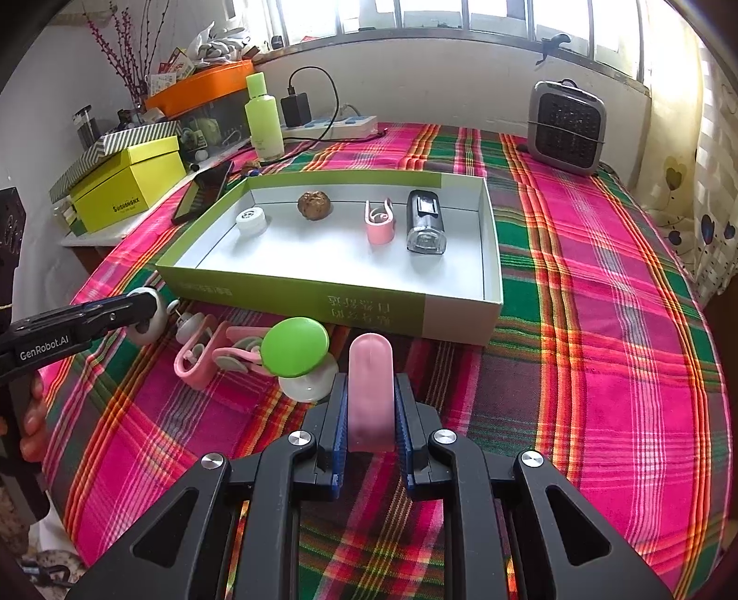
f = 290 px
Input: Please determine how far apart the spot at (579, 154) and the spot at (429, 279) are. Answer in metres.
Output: About 0.336 metres.
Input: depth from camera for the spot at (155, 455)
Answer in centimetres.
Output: About 11.6 centimetres.
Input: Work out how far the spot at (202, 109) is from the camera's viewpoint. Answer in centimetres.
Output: About 44.8 centimetres.
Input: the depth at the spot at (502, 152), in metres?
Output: About 0.362 metres.
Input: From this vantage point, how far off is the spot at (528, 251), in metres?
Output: About 0.199 metres.
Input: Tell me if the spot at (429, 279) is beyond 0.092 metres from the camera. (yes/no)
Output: Yes.
